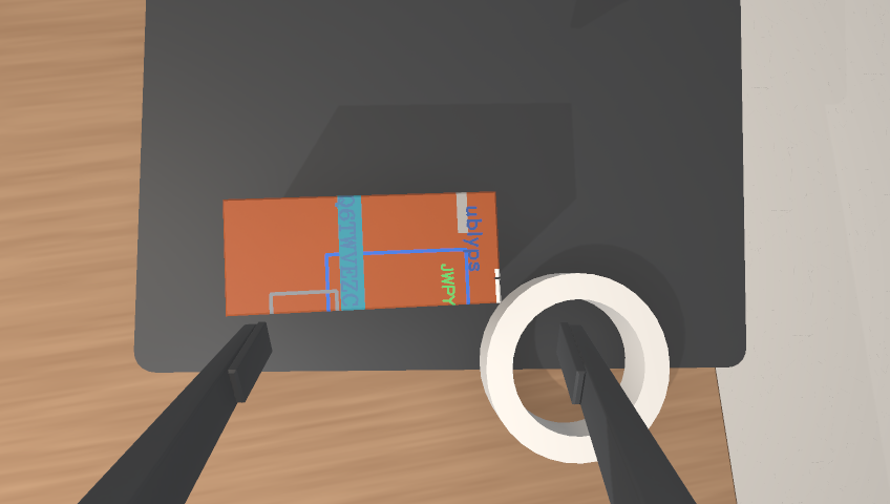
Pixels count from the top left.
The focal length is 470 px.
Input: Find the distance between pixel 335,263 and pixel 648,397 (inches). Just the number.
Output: 7.5
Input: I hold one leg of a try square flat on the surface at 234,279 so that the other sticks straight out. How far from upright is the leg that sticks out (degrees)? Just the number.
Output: 0
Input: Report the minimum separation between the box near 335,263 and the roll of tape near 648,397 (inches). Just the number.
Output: 0.6
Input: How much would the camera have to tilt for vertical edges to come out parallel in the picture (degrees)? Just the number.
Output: 85
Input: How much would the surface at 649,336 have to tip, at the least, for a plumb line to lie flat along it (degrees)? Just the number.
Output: 90
